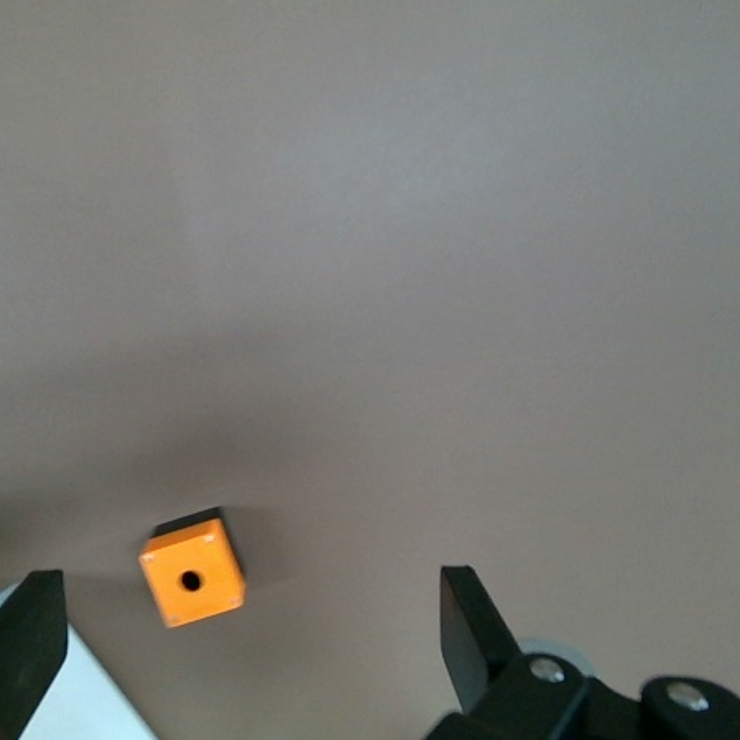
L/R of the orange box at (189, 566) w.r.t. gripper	left
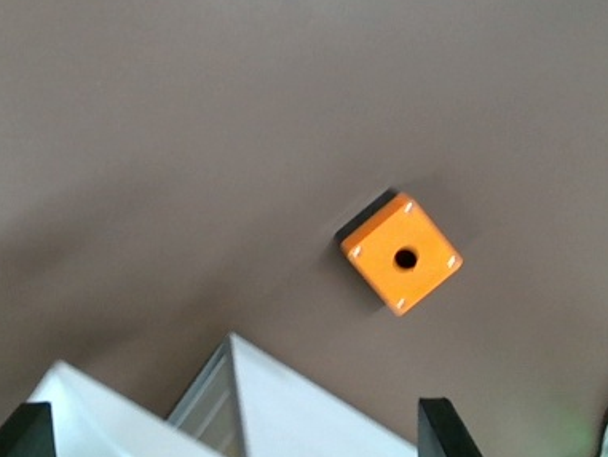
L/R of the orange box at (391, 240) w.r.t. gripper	right
